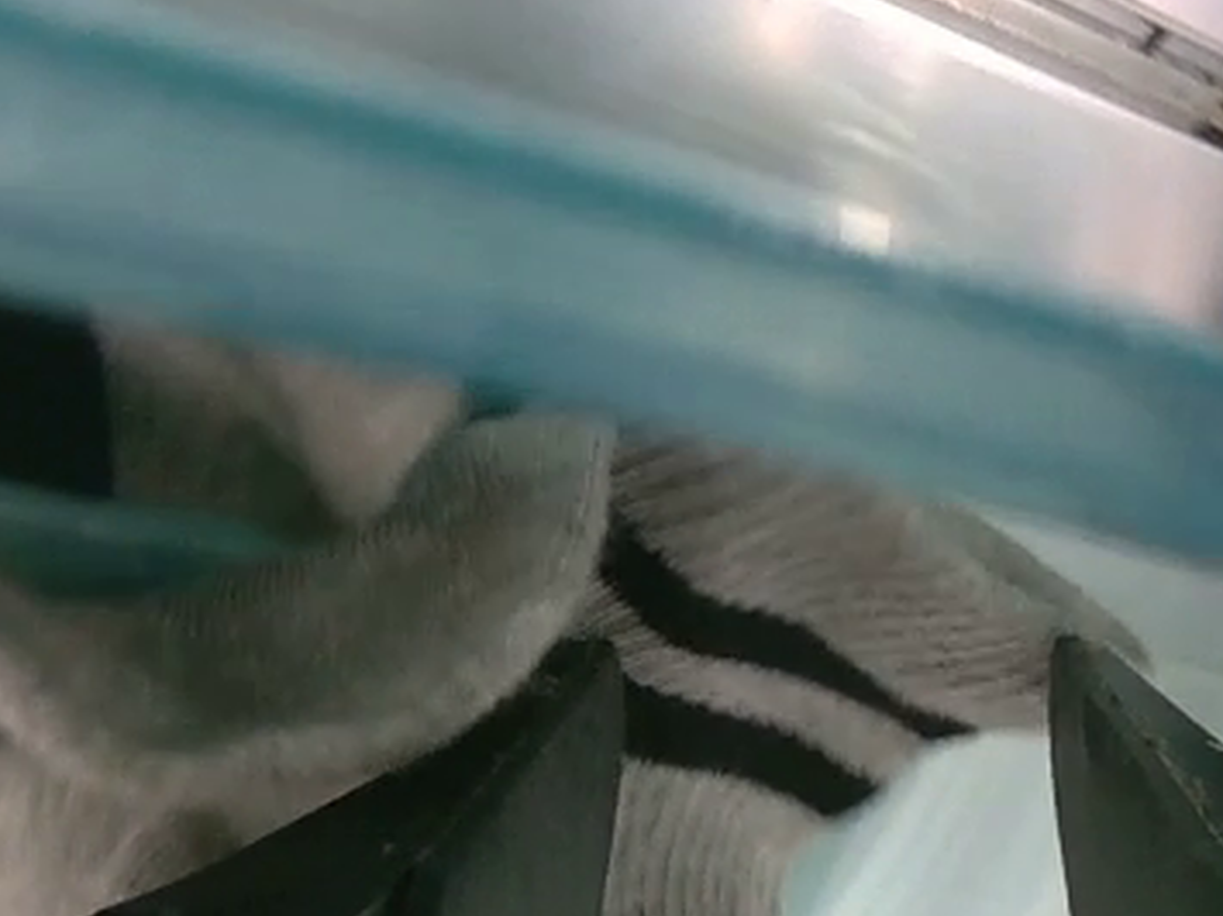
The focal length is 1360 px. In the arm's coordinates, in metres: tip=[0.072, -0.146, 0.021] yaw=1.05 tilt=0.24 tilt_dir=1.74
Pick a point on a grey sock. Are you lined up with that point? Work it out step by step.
Grey sock: pixel (153, 607)
Spot straight below the gripper: (804, 650)
Error right in the image: about -0.061 m
Error up in the image: about 0.024 m
Image right, in the arm's axes = (cos(yaw), sin(yaw)) = (cos(1.05), sin(1.05)) = (0.498, 0.867)
Image up, in the arm's axes = (-sin(yaw), cos(yaw)) = (-0.867, 0.498)
Move = error right * image right + error up * image up = -0.061 * (0.498, 0.867) + 0.024 * (-0.867, 0.498) = (-0.051, -0.041) m
Goal = tip + move = (0.072, -0.146) + (-0.051, -0.041) = (0.021, -0.187) m
Distance to move = sqrt((-0.051)^2 + (-0.041)^2) = 0.065 m
Lined up (within 0.02 m)? 0.065 >= 0.02, so no
